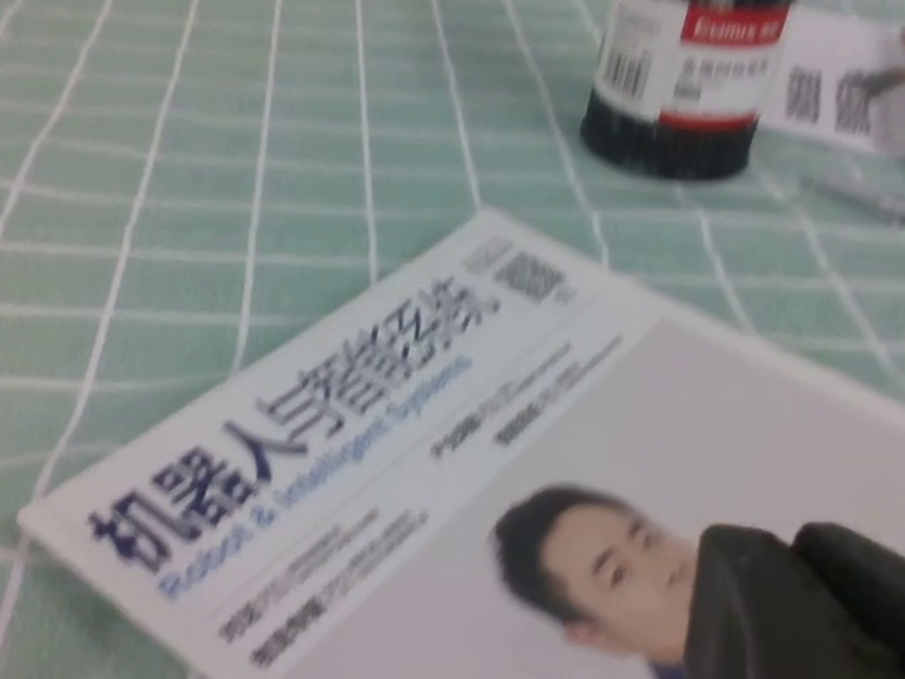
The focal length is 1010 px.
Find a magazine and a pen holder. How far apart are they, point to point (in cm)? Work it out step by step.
Magazine: pixel (420, 475), depth ≈ 29.1 cm
Pen holder: pixel (686, 77), depth ≈ 45.3 cm
Difference in the image plane ≈ 20.2 cm
Depth difference = 45.3 - 29.1 = 16.2 cm
Distance = √(difference in the image plane² + depth difference²) = √(20.2² + 16.2²) = 25.9 cm
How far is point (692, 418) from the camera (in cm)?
32.1
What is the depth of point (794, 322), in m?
0.39
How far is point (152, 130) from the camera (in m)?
0.48
